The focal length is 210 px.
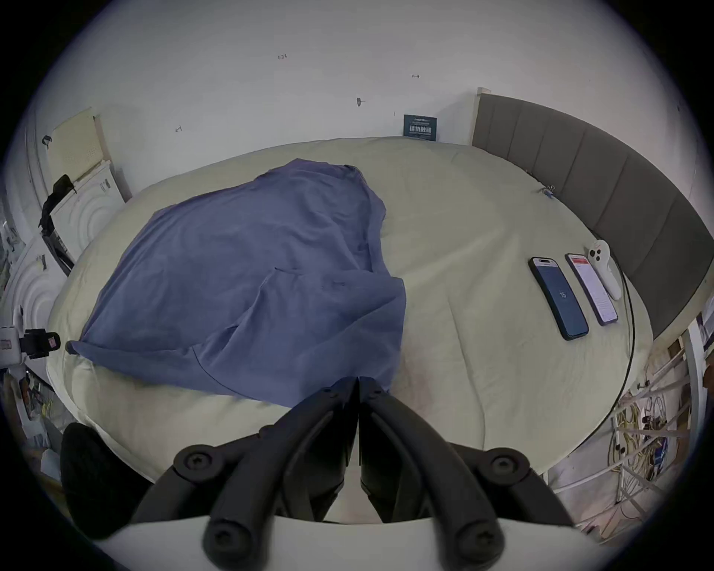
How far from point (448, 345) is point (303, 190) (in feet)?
1.171

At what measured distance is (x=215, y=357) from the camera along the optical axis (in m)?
0.169

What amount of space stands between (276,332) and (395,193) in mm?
346

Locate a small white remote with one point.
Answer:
(605, 270)

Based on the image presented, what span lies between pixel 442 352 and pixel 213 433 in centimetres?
24.5

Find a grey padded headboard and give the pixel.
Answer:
[598, 186]

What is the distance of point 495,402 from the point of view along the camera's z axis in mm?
158

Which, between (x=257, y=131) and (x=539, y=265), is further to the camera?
(x=257, y=131)

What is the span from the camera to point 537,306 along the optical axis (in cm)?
22.4

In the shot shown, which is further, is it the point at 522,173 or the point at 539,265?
the point at 522,173

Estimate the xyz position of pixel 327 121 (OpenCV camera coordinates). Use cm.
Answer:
(-14.3, -78.7, 80.2)

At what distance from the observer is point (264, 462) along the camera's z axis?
0.042m

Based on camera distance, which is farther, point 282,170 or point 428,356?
point 282,170

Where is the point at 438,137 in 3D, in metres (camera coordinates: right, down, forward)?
(0.424, -0.779, 0.880)

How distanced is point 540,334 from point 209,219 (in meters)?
0.589

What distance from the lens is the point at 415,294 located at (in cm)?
24.3

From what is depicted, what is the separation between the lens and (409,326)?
0.217m

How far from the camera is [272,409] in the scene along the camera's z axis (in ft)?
0.534

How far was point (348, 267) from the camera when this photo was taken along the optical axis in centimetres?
24.9
